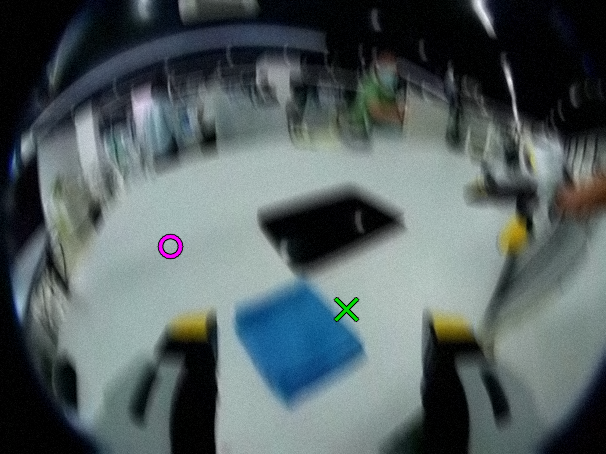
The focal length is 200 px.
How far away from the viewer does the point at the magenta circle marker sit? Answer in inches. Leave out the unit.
11.4
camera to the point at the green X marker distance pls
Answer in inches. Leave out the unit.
8.1
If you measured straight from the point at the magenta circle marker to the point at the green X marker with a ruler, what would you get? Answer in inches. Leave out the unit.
12.1
